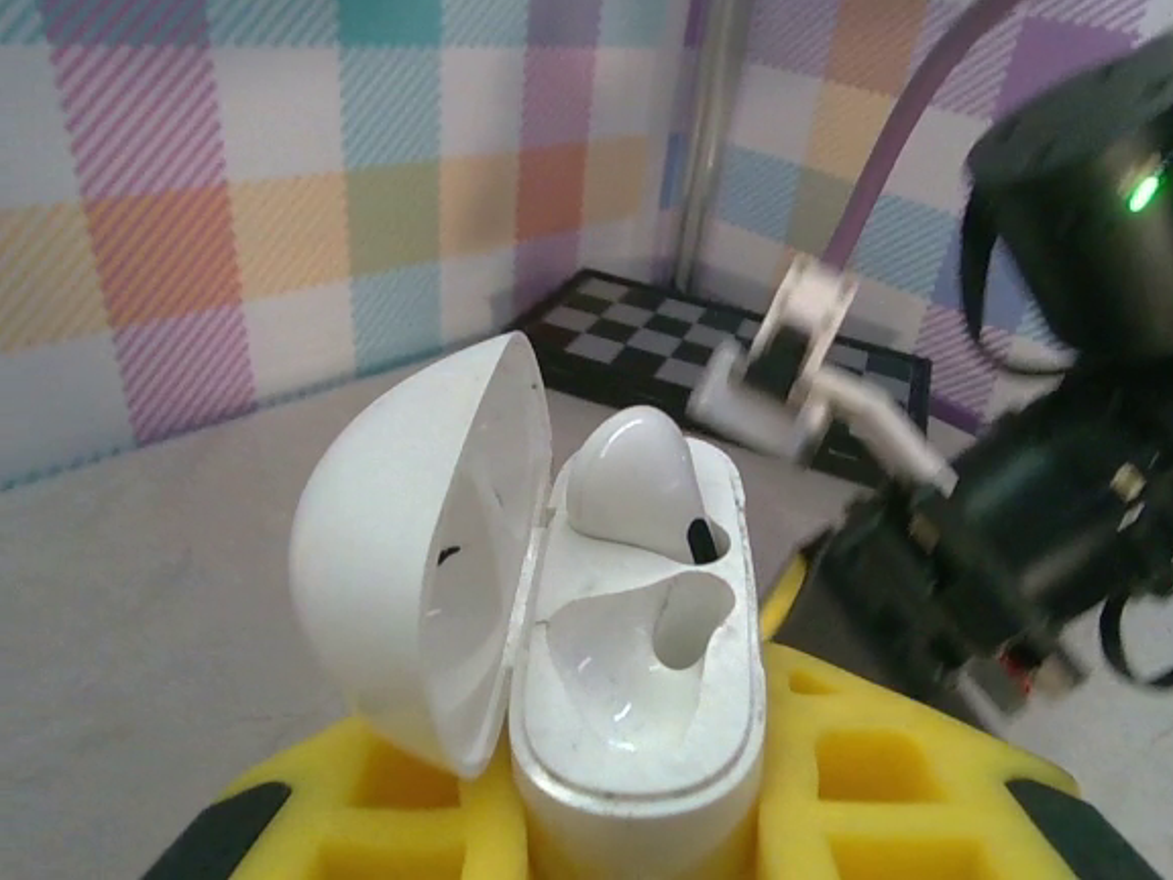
Of the chessboard @ (620, 341) and the charging case @ (457, 606), the lower depth value goes to the charging case.
The physical length of the lid @ (420, 504) comes to roughly 3.2 centimeters.
The direct distance between the white earbud @ (634, 487) and the charging case @ (457, 606) works out to 2.4 centimeters.
Seen from the camera, of the lid @ (420, 504) and the white earbud @ (634, 487) the further one is the white earbud.
